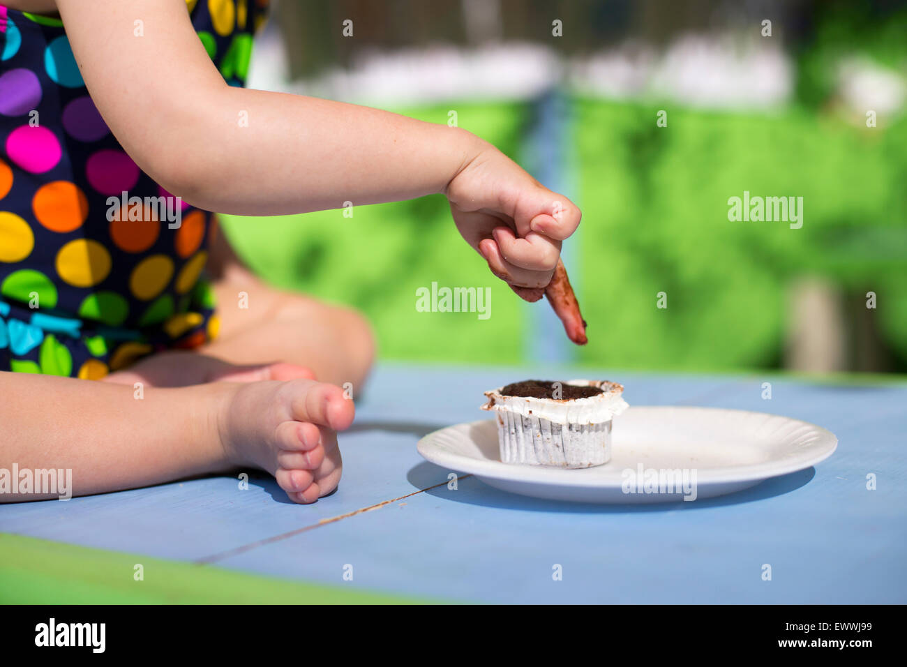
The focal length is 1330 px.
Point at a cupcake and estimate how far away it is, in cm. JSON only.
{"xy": [556, 422], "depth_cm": 62.7}
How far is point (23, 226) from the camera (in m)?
0.694
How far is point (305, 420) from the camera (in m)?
0.595
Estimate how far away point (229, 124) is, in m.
0.583
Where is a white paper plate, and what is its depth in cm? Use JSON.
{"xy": [647, 458], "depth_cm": 66.2}
